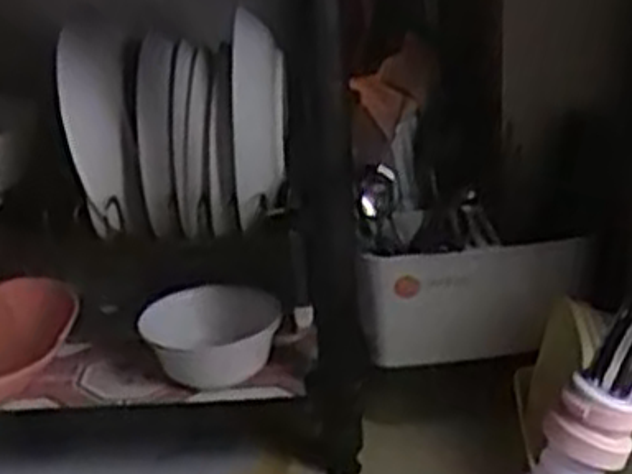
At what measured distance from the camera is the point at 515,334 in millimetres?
924

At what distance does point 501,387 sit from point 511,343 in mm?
45

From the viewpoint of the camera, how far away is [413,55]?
1063mm

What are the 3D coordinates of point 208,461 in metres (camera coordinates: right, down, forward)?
(-0.088, 0.184, 0.940)

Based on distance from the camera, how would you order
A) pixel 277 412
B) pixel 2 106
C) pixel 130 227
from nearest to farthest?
1. pixel 277 412
2. pixel 130 227
3. pixel 2 106

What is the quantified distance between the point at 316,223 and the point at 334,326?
0.305 feet

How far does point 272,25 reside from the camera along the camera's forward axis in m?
0.978

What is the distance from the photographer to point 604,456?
478 millimetres

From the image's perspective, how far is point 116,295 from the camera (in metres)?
1.033

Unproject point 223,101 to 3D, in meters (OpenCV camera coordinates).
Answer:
(-0.077, -0.113, 0.957)

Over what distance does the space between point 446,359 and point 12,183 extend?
1.536ft

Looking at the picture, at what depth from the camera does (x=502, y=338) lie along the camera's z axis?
0.930 m

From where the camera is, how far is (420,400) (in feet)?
3.188

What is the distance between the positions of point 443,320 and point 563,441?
0.445 metres

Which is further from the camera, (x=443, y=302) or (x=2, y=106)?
(x=2, y=106)

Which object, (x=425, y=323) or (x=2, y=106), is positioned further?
(x=2, y=106)

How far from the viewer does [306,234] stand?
3.045 feet

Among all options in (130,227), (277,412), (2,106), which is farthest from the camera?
(2,106)

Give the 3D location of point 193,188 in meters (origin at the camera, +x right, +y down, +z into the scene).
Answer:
(-0.105, -0.042, 0.984)

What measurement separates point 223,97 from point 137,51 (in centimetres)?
9.8

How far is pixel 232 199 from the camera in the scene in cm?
97.6

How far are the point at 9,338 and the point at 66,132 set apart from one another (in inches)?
6.88
